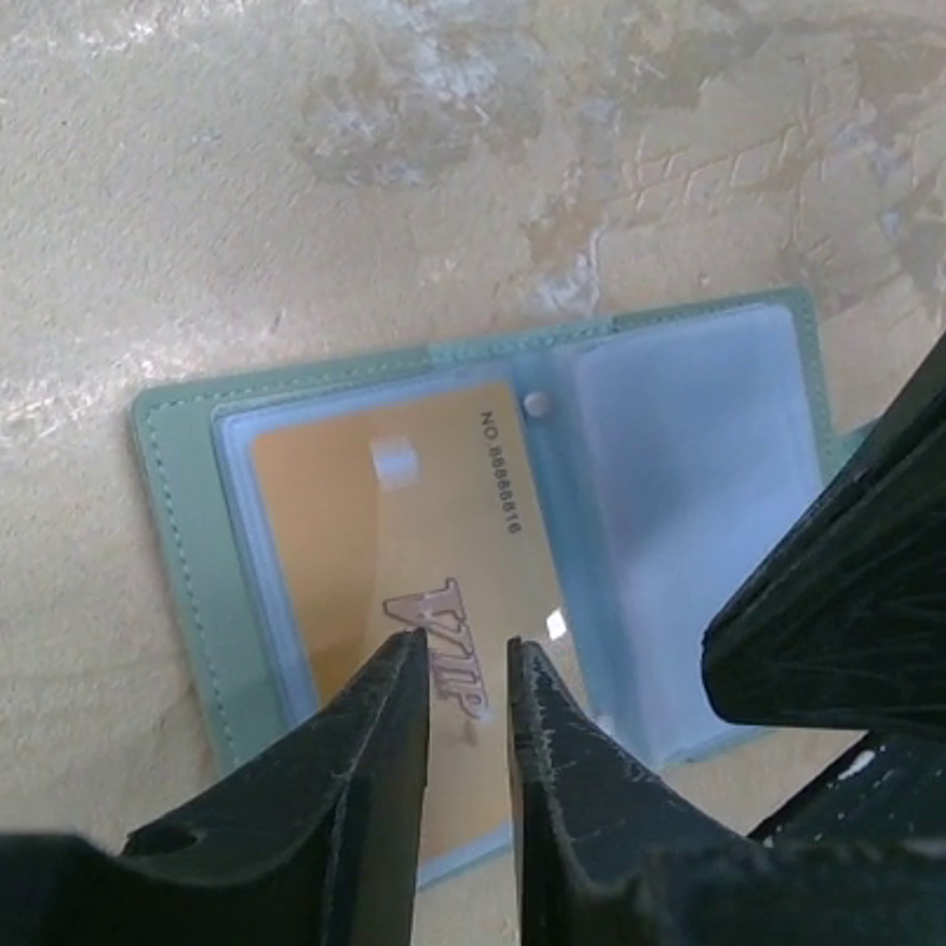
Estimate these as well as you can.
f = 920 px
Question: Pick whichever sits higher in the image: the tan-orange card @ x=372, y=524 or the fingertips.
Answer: The tan-orange card @ x=372, y=524

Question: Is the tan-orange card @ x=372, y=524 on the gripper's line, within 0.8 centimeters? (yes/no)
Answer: No

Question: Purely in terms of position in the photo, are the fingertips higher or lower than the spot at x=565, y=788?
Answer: Higher

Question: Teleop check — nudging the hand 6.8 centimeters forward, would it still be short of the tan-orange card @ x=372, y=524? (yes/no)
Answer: No

